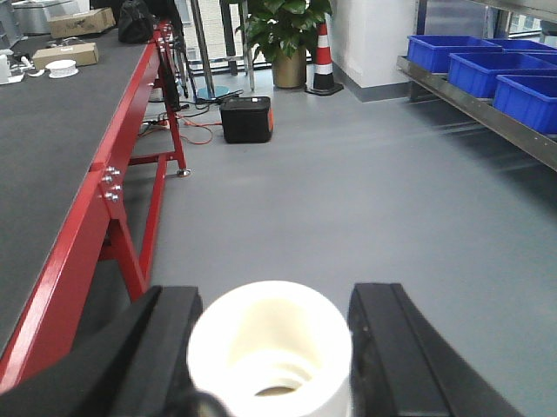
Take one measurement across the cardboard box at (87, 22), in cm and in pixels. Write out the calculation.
True size ≈ 30.3 cm
Edge pixels: (51, 29), (113, 18)
Size in pixels = sqrt((113 - 51)^2 + (29 - 18)^2) = 63 px
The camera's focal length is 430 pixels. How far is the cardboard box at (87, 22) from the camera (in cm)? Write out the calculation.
Depth = focal length * true size / size in pixels = 430 * 30.3 / 63 = 206.8 cm
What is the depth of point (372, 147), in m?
2.554
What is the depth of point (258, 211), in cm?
208.7
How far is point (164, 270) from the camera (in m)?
1.778
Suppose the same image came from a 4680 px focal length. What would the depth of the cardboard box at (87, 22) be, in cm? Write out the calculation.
Depth = focal length * true size / size in pixels = 4680 * 30.3 / 63 = 2250.9 cm
